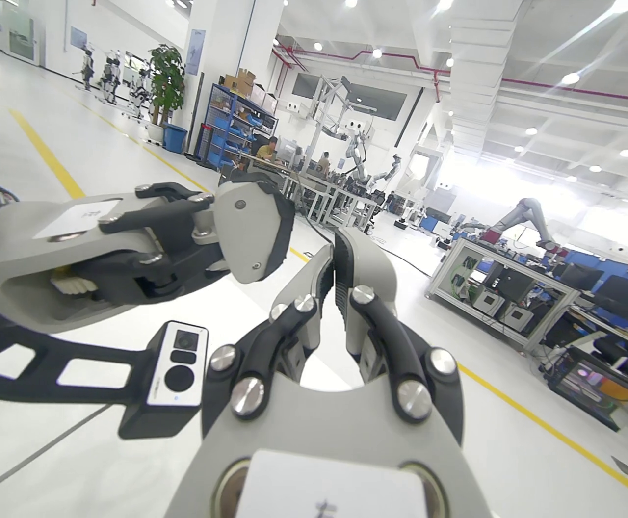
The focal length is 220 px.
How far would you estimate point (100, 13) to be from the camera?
16.027ft

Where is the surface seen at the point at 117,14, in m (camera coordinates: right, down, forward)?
(-5.056, -5.339, 5.040)

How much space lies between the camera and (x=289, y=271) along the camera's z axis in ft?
7.160

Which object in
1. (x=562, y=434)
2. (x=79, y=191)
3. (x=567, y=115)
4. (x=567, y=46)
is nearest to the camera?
(x=562, y=434)

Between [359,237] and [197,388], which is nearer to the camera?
[359,237]

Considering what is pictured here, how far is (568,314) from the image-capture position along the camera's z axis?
241.1cm

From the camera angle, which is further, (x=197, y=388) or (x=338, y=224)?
(x=338, y=224)

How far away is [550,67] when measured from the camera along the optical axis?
157.91 inches

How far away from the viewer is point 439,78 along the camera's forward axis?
17.466ft

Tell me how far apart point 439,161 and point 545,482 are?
268.85 inches

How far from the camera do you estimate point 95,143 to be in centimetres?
309.0

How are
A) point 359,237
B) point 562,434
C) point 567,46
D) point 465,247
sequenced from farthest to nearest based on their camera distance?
1. point 567,46
2. point 465,247
3. point 562,434
4. point 359,237

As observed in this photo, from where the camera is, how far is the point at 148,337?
14.29 inches

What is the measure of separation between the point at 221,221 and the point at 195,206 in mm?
15

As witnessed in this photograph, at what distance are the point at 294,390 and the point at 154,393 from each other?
0.424 ft

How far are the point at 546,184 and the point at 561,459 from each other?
6.528m

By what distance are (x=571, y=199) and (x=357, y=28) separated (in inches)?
260.71

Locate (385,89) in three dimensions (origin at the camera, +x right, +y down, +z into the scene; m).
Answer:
(1.544, -4.460, 6.335)

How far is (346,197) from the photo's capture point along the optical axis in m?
4.190

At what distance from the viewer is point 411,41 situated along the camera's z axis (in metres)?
4.842

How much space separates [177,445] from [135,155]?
14.880 feet

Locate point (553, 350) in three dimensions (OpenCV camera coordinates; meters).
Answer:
(2.482, 1.222, 2.453)

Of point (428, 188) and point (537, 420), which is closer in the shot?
point (537, 420)
